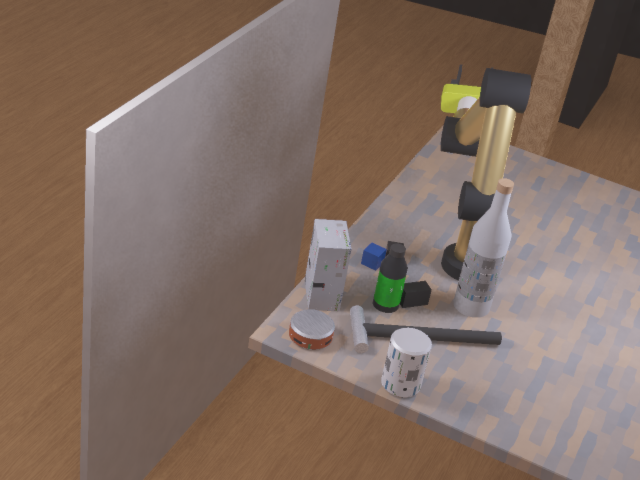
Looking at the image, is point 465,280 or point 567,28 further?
point 567,28

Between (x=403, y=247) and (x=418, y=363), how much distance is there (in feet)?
0.907

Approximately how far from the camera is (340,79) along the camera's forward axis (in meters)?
4.820

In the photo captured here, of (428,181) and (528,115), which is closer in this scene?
(428,181)

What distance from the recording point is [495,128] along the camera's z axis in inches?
86.32

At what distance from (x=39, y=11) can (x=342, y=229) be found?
325.0cm

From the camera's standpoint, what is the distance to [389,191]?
256.7 cm

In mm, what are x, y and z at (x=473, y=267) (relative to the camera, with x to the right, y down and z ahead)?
(301, 54, 2167)

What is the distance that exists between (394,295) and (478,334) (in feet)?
0.590

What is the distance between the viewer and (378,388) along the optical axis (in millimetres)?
2019

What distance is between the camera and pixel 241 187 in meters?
2.725

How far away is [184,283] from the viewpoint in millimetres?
2623

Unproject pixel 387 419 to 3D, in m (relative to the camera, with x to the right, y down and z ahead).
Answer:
(0.193, 0.512, 3.155)

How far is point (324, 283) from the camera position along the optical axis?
7.015ft

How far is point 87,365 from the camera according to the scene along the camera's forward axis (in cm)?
233.1

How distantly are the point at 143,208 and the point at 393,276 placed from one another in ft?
1.780
